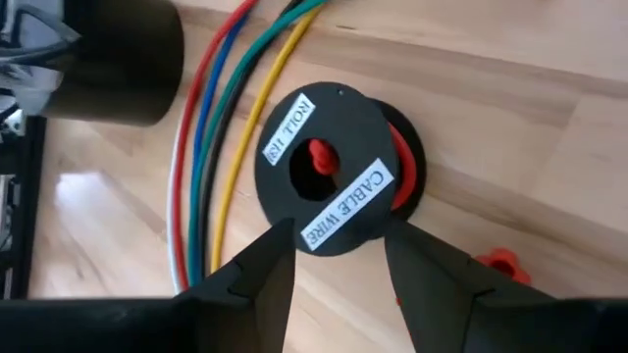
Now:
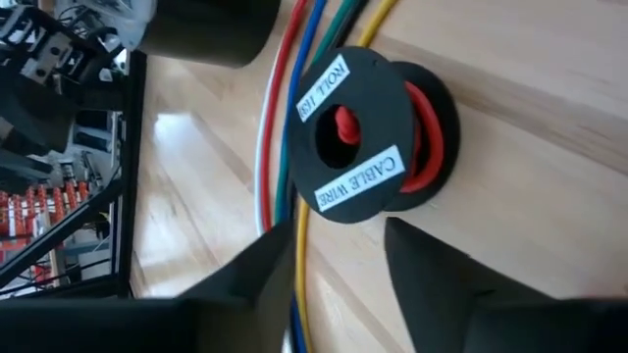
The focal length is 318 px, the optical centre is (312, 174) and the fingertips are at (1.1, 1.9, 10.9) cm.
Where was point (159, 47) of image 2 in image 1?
[63, 111]
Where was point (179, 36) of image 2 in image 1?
[84, 102]
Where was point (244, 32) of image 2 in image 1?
[152, 95]
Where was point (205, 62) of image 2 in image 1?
[113, 122]
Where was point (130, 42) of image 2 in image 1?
[29, 108]
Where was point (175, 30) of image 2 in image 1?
[80, 95]
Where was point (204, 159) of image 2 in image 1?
[115, 215]
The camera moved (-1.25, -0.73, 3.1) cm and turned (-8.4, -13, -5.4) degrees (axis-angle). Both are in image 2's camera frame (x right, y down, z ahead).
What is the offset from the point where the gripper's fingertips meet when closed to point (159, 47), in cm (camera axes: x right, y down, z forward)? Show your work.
In image 1: (63, 111)
Lens distortion: small
Without the rotation = (63, 111) rotated by (8.4, 13, 5.4) degrees = (164, 54)
Parallax in y = 54 − 47 = 7 px, too small to triangulate
Depth ≈ 18.8 cm
Right of the camera ≈ -9.2 cm
Down from the camera ≈ -7.6 cm
From the fingertips = (right, down, depth) − fingertips = (-9.2, -7.6, 18.8) − (1.1, 1.9, 10.9) = (-10.3, -9.5, 7.9) cm
Between the fingers? no
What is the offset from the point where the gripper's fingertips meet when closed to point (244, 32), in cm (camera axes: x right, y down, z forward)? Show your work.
In image 1: (152, 95)
Lens distortion: small, but the parallax is too slight for a reliable depth
Depth ≈ 19.8 cm
Right of the camera = (x − centre x) × depth / focal length = (244 − 312) × 19.8 / 318 = -4.2 cm
Down from the camera = (y − centre y) × depth / focal length = (32 − 174) × 19.8 / 318 = -8.8 cm
From the fingertips = (right, down, depth) − fingertips = (-4.2, -8.8, 19.8) − (1.1, 1.9, 10.9) = (-5.3, -10.7, 8.9) cm
Between the fingers? no
